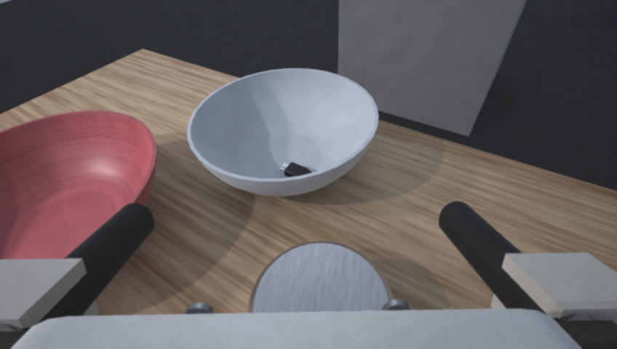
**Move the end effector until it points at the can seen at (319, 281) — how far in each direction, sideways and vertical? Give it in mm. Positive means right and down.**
(+12, +72)

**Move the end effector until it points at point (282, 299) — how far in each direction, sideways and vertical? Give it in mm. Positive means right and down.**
(-10, +77)

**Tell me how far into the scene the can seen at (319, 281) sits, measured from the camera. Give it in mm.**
183

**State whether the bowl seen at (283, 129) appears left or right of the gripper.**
left

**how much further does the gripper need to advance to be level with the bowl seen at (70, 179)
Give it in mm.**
185

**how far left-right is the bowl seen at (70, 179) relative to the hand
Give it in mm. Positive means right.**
-222

